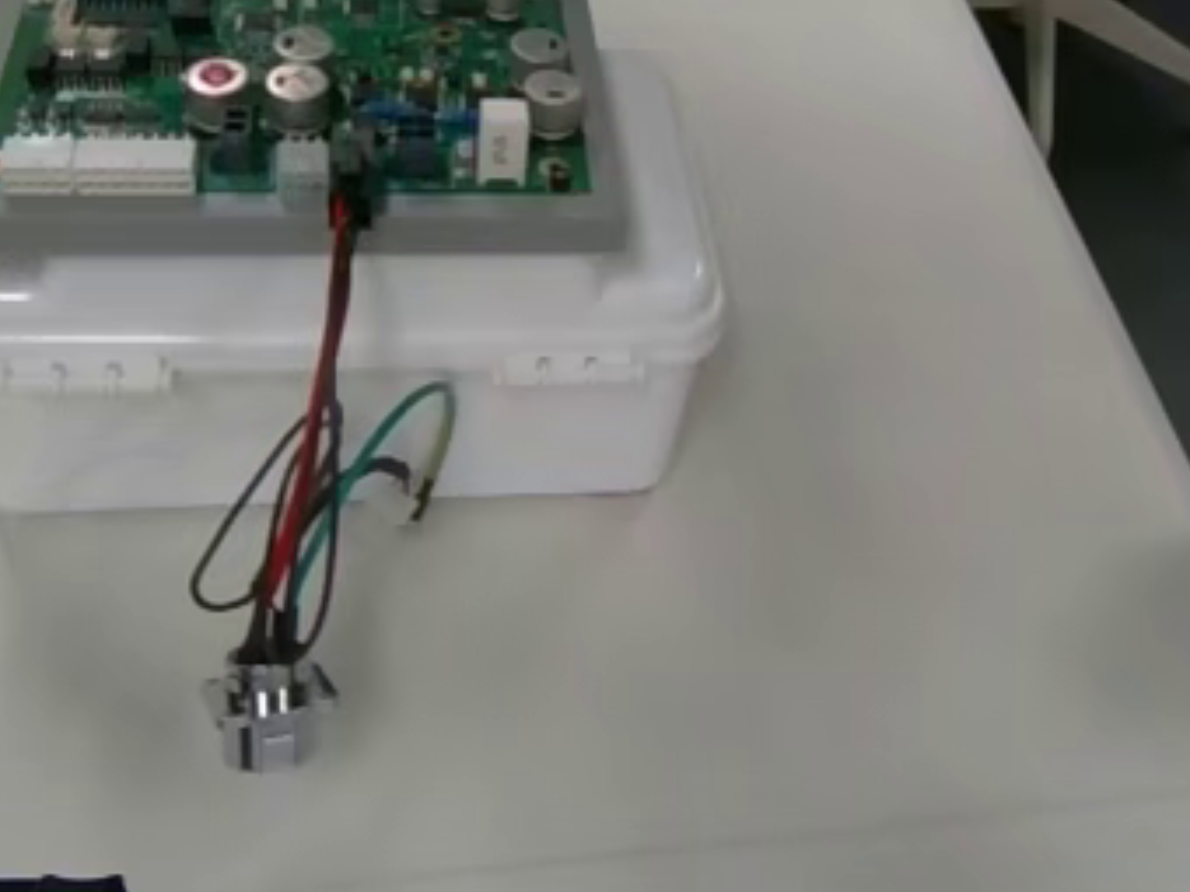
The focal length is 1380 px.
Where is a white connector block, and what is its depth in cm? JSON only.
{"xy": [96, 166], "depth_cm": 38.0}
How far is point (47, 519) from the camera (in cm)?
46.6
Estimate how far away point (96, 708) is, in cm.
42.4
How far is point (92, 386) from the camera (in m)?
0.410
